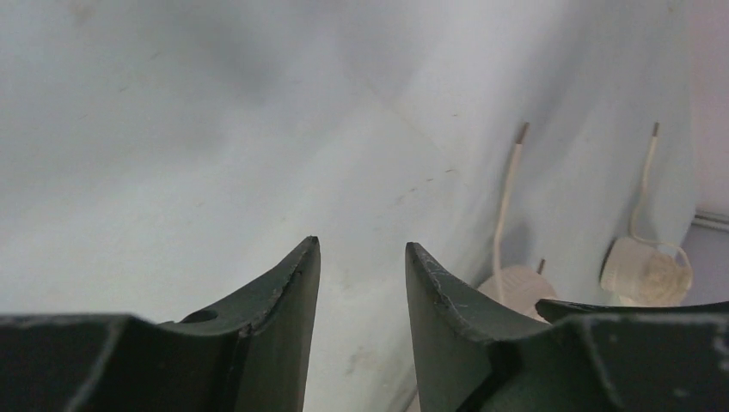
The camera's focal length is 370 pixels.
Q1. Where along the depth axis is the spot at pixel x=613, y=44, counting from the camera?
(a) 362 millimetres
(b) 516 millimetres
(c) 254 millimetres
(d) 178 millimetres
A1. a

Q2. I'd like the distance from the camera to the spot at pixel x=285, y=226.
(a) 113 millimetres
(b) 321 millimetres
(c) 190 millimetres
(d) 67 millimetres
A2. c

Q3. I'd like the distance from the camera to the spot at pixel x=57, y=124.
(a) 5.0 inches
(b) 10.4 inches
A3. a

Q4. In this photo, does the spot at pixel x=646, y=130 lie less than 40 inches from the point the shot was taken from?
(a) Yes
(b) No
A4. a

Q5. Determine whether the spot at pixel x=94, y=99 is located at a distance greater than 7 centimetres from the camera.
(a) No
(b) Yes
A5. b

